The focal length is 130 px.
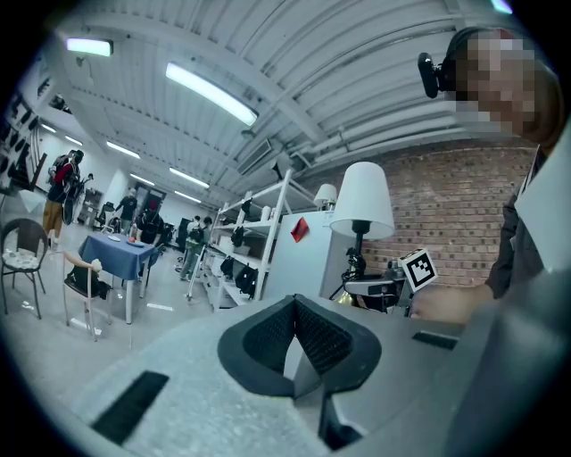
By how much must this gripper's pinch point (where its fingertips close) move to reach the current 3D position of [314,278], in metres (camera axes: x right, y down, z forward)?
(0.143, 0.250, 0.677)

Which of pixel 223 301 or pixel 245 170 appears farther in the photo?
pixel 245 170

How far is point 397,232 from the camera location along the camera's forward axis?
991 millimetres

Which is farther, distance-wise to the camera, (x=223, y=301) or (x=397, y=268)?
(x=223, y=301)

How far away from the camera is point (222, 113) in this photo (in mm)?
1541

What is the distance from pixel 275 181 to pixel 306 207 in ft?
4.512

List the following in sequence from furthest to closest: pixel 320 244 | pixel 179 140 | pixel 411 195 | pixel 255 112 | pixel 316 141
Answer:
pixel 179 140, pixel 316 141, pixel 255 112, pixel 411 195, pixel 320 244

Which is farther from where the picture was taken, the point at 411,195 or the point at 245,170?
the point at 245,170

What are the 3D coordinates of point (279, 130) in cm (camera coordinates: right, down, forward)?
(-15.3, -147.7, 176.8)

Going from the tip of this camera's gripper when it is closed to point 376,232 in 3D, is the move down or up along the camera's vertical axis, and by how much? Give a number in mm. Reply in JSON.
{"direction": "up", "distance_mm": 42}

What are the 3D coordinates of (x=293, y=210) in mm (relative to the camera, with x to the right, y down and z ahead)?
(47, -261, 1907)

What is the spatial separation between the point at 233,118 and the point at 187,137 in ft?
4.233

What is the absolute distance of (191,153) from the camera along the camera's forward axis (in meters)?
2.618

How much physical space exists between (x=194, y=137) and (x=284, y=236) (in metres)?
2.834

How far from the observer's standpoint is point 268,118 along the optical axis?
1.575 m

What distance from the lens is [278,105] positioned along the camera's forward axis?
3.881ft

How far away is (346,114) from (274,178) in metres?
1.725

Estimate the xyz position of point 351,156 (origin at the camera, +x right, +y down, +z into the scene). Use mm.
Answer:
(789, -927, 1528)

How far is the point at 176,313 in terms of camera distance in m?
1.278

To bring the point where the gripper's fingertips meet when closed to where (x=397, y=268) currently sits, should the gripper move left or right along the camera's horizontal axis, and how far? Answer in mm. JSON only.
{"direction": "right", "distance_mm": 232}

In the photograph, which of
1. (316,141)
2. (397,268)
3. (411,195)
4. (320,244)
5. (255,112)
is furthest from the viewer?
(316,141)

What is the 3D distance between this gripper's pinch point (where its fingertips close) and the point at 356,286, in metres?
0.219

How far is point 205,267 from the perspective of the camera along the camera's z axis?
247.9 cm

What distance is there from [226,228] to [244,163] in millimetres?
1277

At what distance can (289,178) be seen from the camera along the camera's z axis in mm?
1289

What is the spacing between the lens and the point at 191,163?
10.037 feet

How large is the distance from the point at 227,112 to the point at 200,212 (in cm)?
451.7
